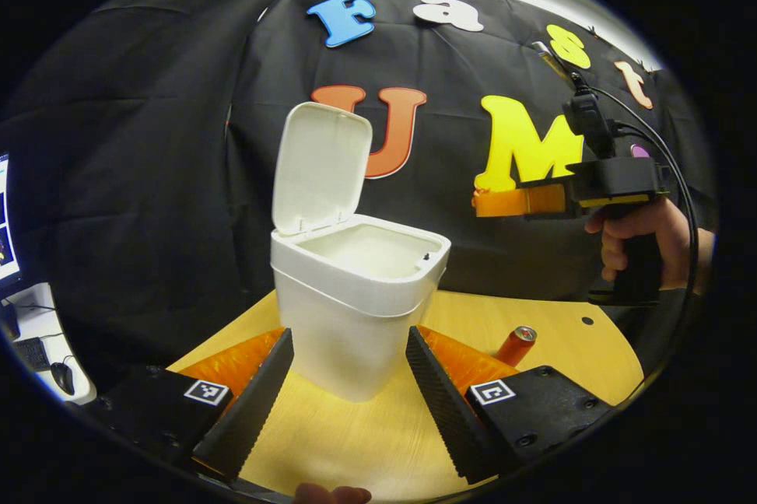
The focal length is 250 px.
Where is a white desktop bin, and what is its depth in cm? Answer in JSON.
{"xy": [345, 334], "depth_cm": 24.6}
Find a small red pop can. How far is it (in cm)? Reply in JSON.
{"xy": [518, 343], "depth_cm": 33.5}
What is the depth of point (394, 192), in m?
0.62
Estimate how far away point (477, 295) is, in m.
0.66
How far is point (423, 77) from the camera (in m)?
0.53
